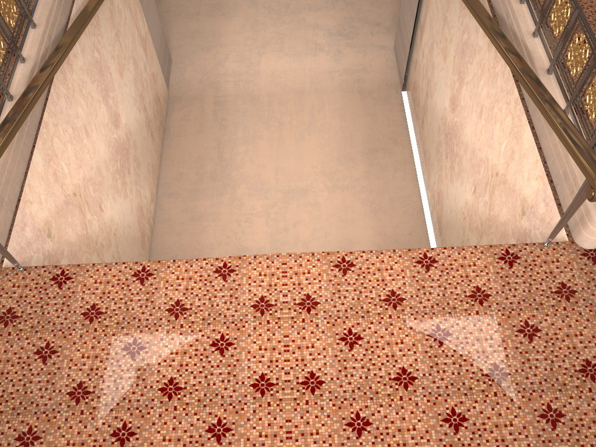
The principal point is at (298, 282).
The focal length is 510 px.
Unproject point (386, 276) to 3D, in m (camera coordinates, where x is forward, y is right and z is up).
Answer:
(3.49, 0.60, 0.04)

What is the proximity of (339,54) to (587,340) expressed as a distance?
7.31 m

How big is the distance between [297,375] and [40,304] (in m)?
1.81

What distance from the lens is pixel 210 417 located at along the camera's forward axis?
121 inches

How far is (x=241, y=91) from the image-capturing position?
8.63 m

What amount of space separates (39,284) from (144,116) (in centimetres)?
437

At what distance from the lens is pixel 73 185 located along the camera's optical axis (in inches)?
189

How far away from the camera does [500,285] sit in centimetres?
343

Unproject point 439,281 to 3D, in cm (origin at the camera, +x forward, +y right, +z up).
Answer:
(346, 95, 0)

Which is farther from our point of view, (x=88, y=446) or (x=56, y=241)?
(x=56, y=241)

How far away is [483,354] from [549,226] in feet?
4.27

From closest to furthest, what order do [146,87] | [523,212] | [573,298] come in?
[573,298], [523,212], [146,87]

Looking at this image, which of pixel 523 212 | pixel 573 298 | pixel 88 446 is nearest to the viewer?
pixel 88 446

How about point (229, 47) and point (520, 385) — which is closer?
point (520, 385)

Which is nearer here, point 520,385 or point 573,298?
point 520,385

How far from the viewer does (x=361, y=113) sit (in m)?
8.30

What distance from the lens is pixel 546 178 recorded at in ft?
12.6

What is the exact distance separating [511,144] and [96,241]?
13.5 ft

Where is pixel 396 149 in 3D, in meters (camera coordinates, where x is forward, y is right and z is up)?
(7.92, 1.51, 2.06)

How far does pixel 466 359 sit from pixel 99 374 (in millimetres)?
2295

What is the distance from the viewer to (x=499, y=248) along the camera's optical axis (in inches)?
140

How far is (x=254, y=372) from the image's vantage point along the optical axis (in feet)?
10.5

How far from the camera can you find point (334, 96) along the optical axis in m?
8.50
